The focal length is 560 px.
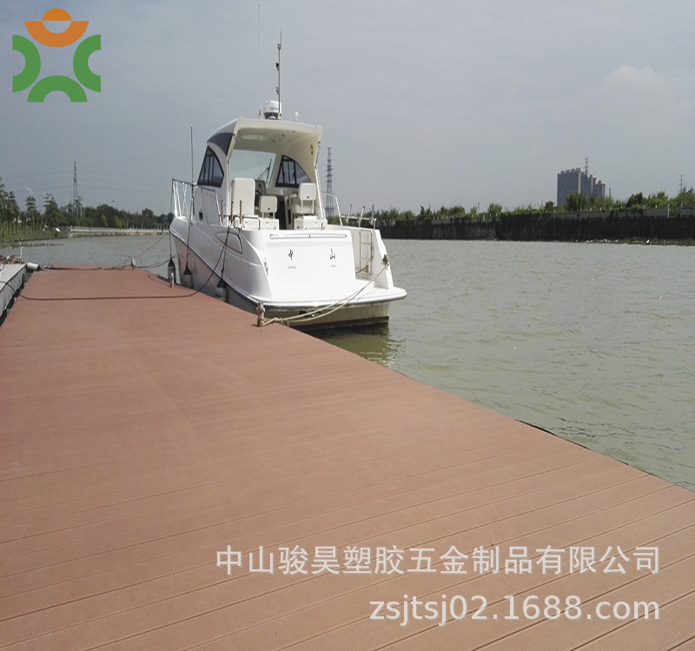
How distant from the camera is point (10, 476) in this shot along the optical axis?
2.52 meters

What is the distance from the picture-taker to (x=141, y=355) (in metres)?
4.82

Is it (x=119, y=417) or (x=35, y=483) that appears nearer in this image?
(x=35, y=483)

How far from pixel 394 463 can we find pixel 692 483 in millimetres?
2476

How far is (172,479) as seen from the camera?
2.50m

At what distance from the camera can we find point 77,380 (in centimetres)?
401

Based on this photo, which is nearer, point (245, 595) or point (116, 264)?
point (245, 595)

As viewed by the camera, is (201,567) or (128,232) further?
(128,232)

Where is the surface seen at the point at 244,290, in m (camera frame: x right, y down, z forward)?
(-1.44, -0.49, 7.91)

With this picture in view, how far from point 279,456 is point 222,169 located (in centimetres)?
750

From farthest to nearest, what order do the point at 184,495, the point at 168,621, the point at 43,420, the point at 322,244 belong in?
the point at 322,244 > the point at 43,420 > the point at 184,495 > the point at 168,621

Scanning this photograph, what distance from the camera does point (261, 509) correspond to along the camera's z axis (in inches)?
88.3

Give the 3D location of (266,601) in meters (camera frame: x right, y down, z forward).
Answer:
(-0.25, 0.85, 1.73)

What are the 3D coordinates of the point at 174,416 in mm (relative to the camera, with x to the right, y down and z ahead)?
(-1018, 533, 3309)

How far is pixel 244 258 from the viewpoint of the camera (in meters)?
7.87

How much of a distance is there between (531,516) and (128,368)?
10.8 ft

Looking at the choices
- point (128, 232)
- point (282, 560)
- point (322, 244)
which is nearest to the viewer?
point (282, 560)

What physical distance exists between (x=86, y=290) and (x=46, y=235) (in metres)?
59.2

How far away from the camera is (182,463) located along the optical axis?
2.67 m

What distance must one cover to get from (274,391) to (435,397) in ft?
3.51

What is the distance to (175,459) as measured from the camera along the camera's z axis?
2.71 meters

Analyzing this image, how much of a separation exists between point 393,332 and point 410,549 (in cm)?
702

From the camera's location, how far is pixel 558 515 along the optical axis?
7.25ft
